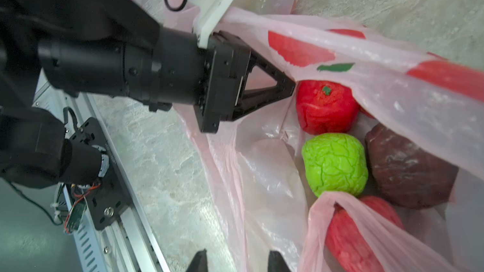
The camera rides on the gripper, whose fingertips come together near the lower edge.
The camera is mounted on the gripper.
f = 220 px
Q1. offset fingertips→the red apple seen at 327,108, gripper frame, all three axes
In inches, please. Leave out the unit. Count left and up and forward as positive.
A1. -3.2, 0.7, 5.7

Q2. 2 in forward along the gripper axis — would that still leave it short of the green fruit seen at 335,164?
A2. yes

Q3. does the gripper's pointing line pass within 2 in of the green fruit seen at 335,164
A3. no

